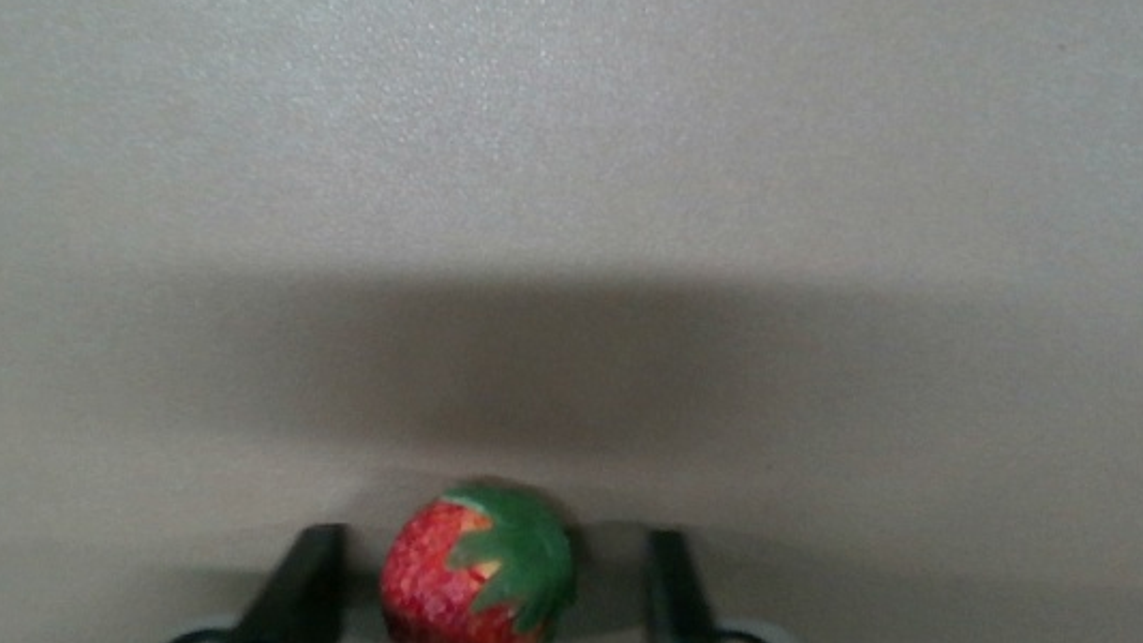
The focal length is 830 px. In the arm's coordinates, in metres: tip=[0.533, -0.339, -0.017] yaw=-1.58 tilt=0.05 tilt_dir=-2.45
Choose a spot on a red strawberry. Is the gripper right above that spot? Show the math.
Red strawberry: at (477, 581)
Spot straight below the gripper: (490, 572)
Offset right in the picture ≈ 0.000 m
Offset up in the picture ≈ 0.015 m
Picture right, in the arm's axes = (cos(yaw), sin(yaw)) = (cos(-1.58), sin(-1.58)) = (-0.009, -1.000)
Picture up, in the arm's axes = (-sin(yaw), cos(yaw)) = (1.000, -0.009)
Move = offset right × picture right + offset up × picture up = 0.000 × (-0.009, -1.000) + 0.015 × (1.000, -0.009) = (0.015, 0.000) m
Target = tip + move = (0.533, -0.339) + (0.015, 0.000) = (0.548, -0.339) m
Distance to move = √(0.015² + 0.000²) = 0.015 m
Lined up (within 0.02 m)? 0.015 < 0.02, so yes
